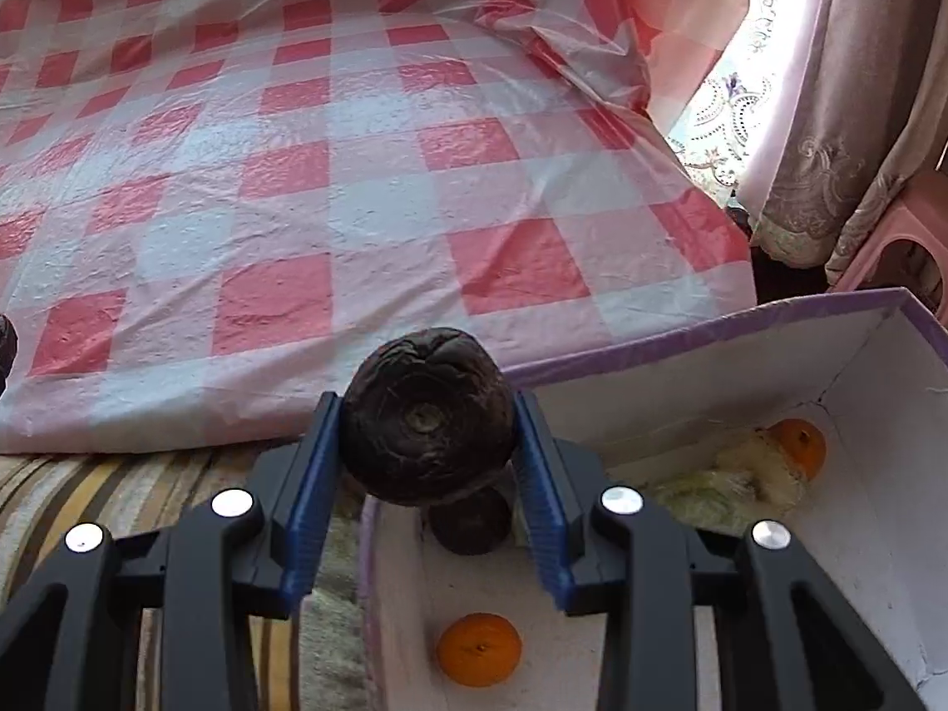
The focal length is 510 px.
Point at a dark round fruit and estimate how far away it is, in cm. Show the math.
Pixel: (429, 407)
Edge pixels: (424, 330), (429, 503)
Apparent size = sqrt((429 - 424)**2 + (503 - 330)**2) = 173 px
Real size ~ 3.8 cm
Depth = focal length * real size / apparent size = 510 * 3.8 / 173 = 11.2 cm
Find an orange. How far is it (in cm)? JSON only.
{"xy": [480, 650], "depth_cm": 18.2}
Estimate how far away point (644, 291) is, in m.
0.220
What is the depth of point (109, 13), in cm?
51.5
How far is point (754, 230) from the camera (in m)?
1.046
